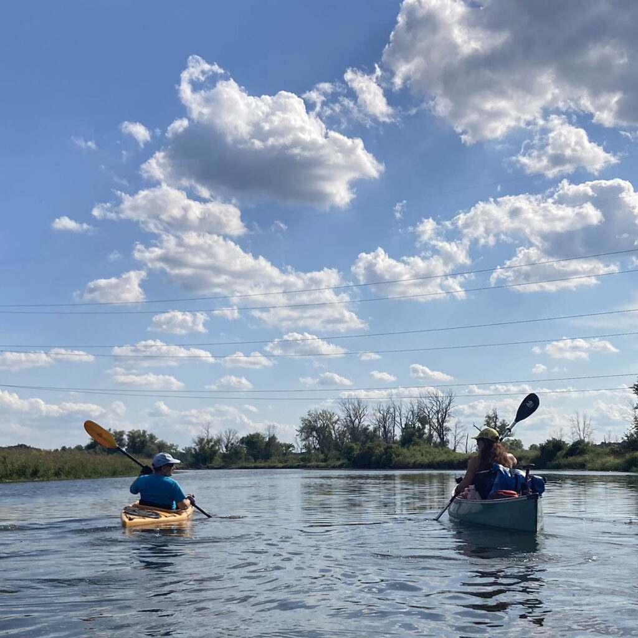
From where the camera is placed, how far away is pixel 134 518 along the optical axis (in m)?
13.9

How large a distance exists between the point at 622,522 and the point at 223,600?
11633mm

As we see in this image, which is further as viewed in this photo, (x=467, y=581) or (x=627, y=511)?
(x=627, y=511)

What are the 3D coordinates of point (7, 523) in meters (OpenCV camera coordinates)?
(-7.32, 4.81, 16.28)

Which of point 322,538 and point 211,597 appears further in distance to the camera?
point 322,538

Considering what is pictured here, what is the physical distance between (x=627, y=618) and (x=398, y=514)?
12051 millimetres

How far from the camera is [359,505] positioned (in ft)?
72.4

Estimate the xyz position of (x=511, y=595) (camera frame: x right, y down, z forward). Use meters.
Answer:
(2.09, 3.00, 7.52)

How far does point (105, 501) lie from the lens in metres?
24.5

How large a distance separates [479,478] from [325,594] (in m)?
7.42

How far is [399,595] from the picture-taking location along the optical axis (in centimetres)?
754

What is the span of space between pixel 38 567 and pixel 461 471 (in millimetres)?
53107

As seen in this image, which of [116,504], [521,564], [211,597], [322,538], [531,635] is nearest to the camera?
[531,635]

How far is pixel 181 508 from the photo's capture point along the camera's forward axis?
48.5ft

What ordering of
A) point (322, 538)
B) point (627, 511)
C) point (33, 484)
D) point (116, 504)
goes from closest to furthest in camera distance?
point (322, 538)
point (627, 511)
point (116, 504)
point (33, 484)

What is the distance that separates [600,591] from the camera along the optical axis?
768cm

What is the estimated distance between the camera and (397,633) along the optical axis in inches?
236

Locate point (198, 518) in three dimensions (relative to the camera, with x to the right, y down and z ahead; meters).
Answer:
(-3.01, 4.99, 17.31)

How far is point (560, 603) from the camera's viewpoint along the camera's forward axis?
7102mm

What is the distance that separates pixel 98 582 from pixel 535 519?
25.6 ft

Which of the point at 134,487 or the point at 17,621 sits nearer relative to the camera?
the point at 17,621

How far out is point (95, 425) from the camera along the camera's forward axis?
1988 centimetres

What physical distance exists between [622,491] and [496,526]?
54.9ft
